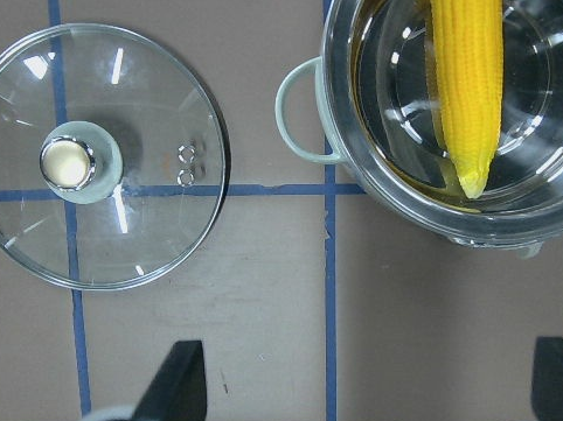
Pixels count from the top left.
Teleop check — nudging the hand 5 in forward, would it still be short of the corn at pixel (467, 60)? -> Yes
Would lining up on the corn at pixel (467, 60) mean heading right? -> Yes
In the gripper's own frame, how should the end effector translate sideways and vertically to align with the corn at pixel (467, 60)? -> 3.3 in right, then 4.1 in up
